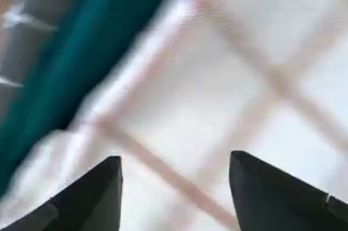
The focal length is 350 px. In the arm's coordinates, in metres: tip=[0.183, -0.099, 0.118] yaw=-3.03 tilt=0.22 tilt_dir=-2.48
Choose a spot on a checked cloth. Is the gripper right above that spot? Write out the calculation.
Checked cloth: at (264, 80)
Where the gripper would land: (127, 89)
Offset right in the image ≈ 0.099 m
Offset up in the image ≈ 0.003 m
Image right, in the arm's axes = (cos(yaw), sin(yaw)) = (cos(-3.03), sin(-3.03)) = (-0.994, -0.111)
Image up, in the arm's axes = (-sin(yaw), cos(yaw)) = (0.111, -0.994)
Move = offset right * image right + offset up * image up = 0.099 * (-0.994, -0.111) + 0.003 * (0.111, -0.994) = (-0.098, -0.014) m
Target = tip + move = (0.183, -0.099) + (-0.098, -0.014) = (0.085, -0.113) m
Distance to move = sqrt((-0.098)^2 + (-0.014)^2) = 0.099 m
Lined up (within 0.02 m)? 0.099 >= 0.02, so no
